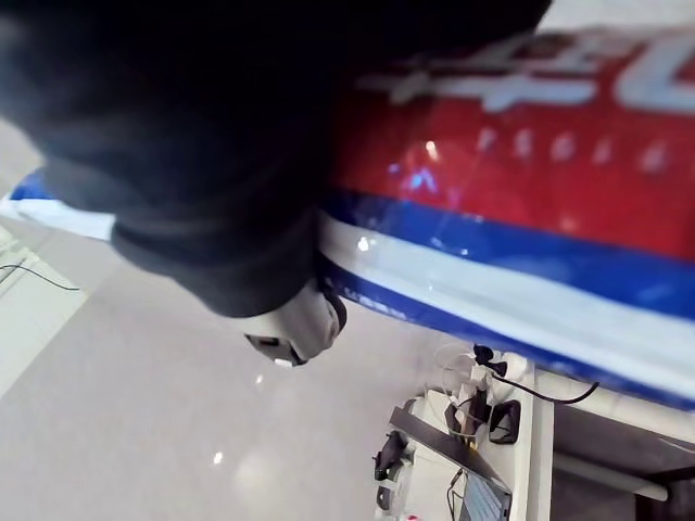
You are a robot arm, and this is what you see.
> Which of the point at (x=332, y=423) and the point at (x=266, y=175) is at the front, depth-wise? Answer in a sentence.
The point at (x=266, y=175) is nearer the lens.
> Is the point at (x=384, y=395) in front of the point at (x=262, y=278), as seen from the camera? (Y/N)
N
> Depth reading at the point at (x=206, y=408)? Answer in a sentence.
The camera is 40.4 inches from the point at (x=206, y=408).
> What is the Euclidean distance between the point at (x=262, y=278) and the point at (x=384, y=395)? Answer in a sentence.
I get 46.2 inches.
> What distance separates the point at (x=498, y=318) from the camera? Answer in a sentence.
It's about 2.5 inches away.
